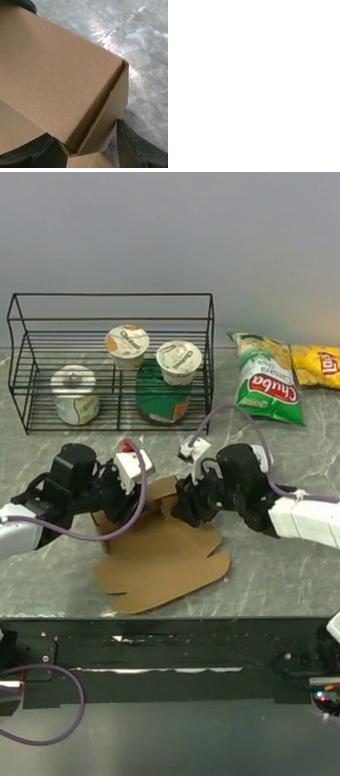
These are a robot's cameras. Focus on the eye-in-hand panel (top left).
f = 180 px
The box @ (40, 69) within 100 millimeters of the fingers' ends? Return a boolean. True
